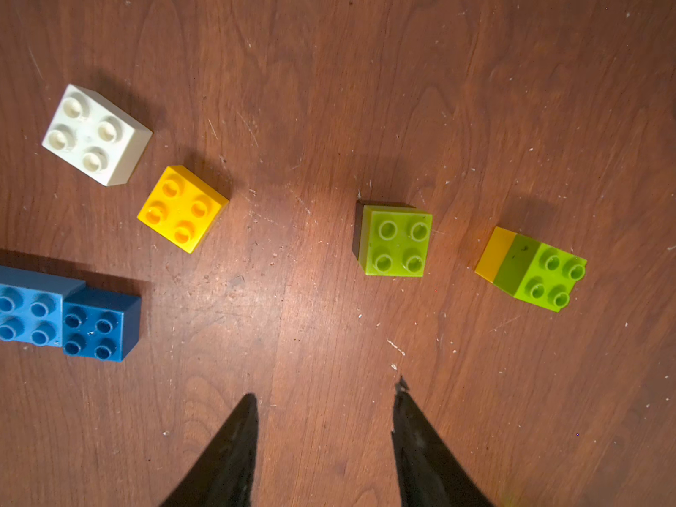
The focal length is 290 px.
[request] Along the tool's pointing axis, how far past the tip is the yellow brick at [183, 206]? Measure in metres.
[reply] 0.077 m or so.
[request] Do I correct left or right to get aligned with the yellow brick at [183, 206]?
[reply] Easy: left.
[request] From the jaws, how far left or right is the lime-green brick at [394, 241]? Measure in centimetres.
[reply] My estimate is 2.9 cm to the right.
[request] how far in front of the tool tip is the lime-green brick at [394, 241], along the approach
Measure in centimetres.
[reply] The lime-green brick at [394, 241]: 6.6 cm.
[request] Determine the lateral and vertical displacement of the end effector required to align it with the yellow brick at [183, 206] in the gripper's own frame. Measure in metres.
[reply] You'd move 0.079 m to the left and 0.042 m up.
